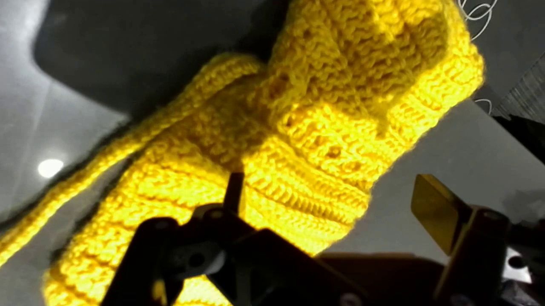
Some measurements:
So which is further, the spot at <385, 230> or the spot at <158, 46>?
the spot at <385, 230>
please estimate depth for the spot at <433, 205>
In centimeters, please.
14.3 cm
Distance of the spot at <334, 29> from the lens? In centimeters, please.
15.1 cm
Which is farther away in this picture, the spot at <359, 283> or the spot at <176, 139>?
the spot at <176, 139>
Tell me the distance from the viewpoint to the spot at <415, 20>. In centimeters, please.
15.1 cm
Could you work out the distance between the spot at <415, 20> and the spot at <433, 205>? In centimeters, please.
8.8 cm
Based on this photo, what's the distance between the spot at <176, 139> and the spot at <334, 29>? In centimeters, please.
9.3 cm
